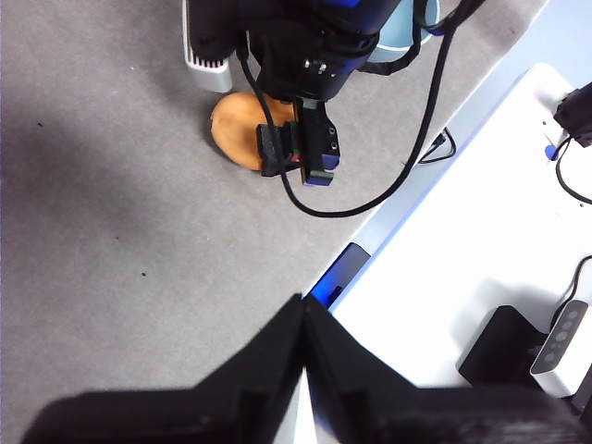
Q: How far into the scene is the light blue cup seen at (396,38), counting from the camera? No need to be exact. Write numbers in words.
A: Forty-four centimetres
